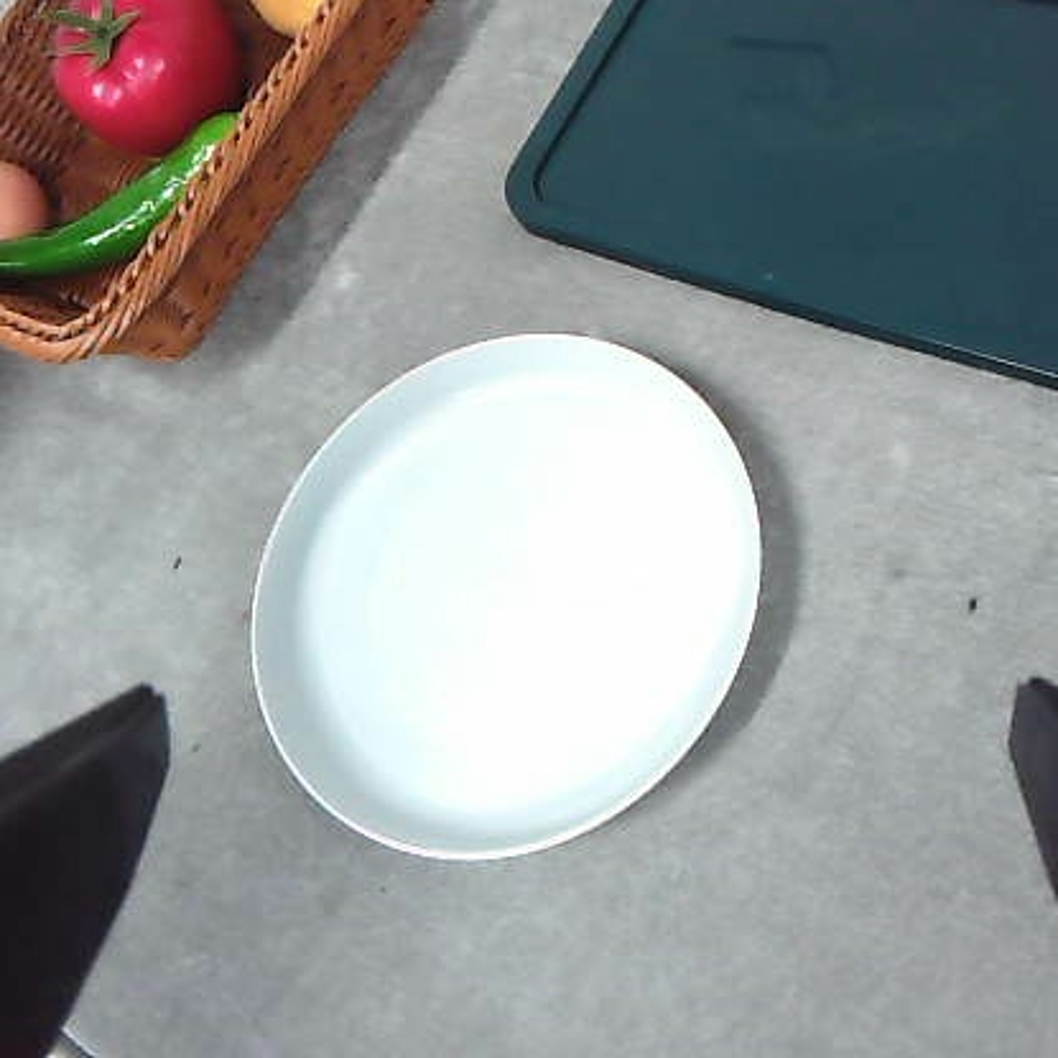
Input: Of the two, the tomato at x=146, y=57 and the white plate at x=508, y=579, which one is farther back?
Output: The tomato
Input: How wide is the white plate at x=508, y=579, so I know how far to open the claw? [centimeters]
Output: 18.7 cm
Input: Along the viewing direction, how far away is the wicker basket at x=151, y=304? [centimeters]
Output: 46.3 cm
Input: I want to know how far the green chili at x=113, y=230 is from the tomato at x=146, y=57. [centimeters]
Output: 8.2 cm
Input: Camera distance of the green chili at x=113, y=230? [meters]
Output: 0.487 m
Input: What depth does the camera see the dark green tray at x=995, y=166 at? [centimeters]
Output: 41.9 cm
